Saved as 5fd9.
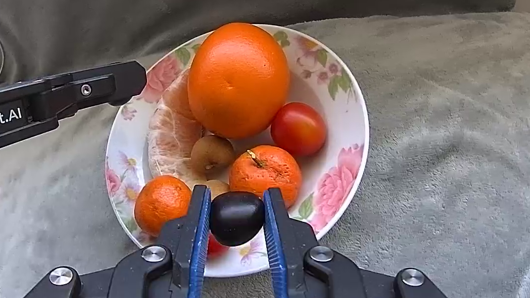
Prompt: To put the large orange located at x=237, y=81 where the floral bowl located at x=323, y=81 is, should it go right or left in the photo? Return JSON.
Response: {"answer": "right"}

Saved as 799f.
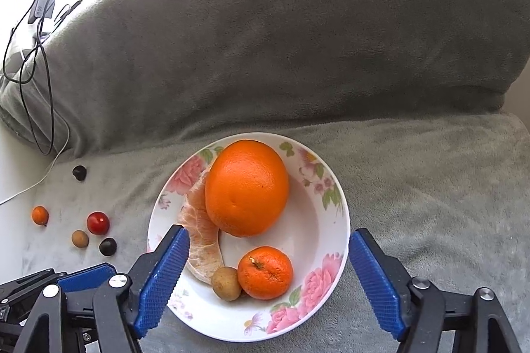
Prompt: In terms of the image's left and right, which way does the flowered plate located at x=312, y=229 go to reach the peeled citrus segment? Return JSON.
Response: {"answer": "left"}

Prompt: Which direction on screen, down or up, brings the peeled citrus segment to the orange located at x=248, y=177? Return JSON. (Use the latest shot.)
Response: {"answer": "up"}

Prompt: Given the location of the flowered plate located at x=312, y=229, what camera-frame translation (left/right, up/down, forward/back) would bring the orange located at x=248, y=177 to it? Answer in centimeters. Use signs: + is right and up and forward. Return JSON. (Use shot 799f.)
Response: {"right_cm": 4.9, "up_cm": -4.3, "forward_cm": 1.8}

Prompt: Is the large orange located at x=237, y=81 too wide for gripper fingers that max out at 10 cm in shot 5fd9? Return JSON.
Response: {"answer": false}

